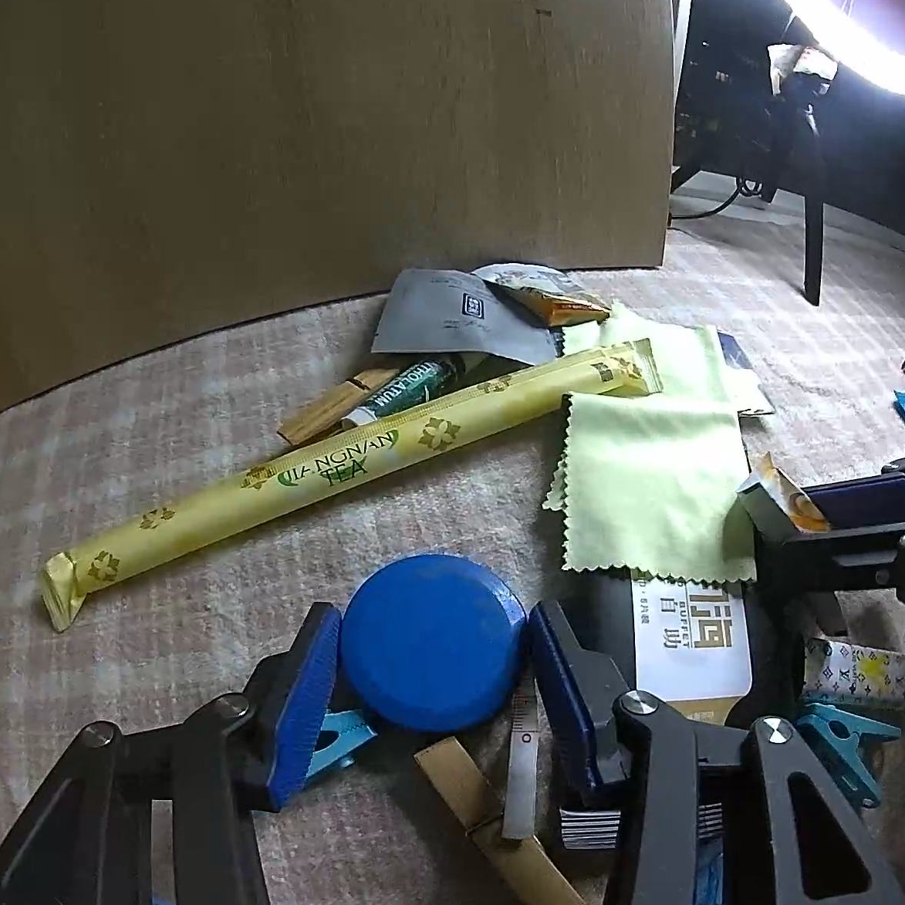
Figure out whether the tall cardboard box or the white card is nearer the camera. the white card
Please compare the blue round disc and the grey pouch and say which is nearer to the camera. the blue round disc
Depth of the yellow tea stick from the viewer (centimetres)? 14.7 centimetres
